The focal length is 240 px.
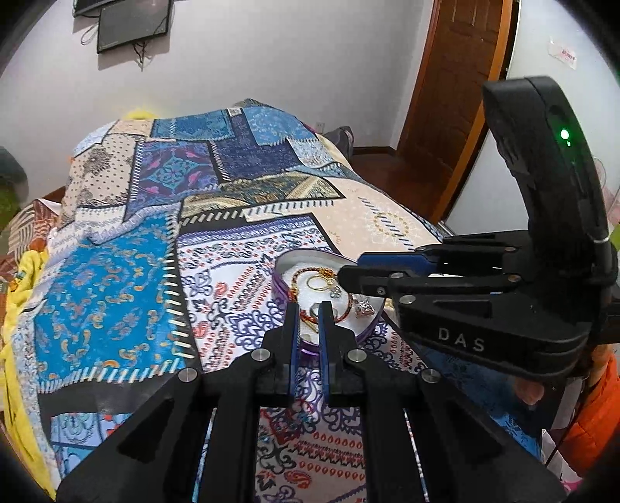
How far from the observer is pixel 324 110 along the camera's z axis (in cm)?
149.5

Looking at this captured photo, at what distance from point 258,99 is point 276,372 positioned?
1521 millimetres

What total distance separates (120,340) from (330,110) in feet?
5.832

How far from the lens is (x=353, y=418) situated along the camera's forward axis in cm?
13.1

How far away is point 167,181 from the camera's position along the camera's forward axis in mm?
410

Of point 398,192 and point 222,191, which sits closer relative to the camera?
point 222,191

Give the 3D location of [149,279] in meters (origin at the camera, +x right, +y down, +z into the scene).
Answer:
(-0.162, 0.031, 0.199)

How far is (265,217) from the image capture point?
28.1 cm

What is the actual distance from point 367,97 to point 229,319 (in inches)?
75.94

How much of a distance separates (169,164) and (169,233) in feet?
0.949

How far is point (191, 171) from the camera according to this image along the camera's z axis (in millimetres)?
425

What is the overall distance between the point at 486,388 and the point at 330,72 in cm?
173.5

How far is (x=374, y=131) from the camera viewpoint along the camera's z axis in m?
1.857

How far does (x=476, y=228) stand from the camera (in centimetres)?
98.7

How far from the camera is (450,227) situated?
1150 mm

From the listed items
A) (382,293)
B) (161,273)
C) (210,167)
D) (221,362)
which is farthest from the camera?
(210,167)

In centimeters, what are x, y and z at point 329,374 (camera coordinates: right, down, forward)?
(0.6, 4.2, 7.3)

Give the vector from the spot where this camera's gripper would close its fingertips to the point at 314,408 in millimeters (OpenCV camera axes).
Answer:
(3, 74, 5)

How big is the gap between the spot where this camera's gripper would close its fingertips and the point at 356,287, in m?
0.037

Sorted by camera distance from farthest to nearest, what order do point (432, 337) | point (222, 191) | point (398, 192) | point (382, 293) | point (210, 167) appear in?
point (398, 192)
point (210, 167)
point (222, 191)
point (382, 293)
point (432, 337)

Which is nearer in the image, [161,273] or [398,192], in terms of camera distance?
[161,273]

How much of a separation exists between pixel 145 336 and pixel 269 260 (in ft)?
0.470

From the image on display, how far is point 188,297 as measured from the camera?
0.189m

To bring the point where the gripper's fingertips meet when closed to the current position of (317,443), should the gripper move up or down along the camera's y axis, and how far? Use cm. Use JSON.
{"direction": "down", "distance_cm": 9.3}

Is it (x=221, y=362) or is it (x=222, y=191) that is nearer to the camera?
(x=221, y=362)

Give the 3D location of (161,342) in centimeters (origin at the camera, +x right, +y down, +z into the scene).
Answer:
(-12.2, 7.6, 15.6)

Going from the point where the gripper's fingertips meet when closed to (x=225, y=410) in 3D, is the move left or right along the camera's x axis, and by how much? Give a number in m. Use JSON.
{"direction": "left", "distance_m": 0.023}
